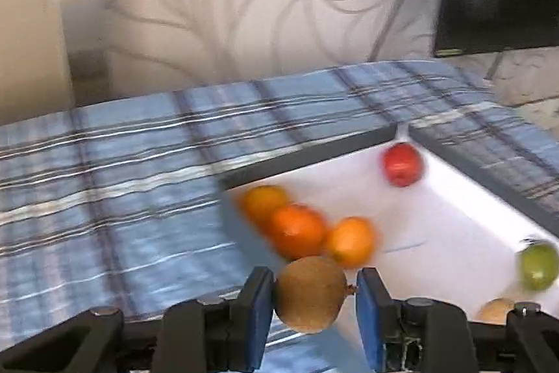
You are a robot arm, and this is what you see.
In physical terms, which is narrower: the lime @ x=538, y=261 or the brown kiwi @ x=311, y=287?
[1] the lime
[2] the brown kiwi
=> [2]
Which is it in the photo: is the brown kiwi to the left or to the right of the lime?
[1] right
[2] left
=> [2]
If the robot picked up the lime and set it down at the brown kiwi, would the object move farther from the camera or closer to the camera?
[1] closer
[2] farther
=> [1]
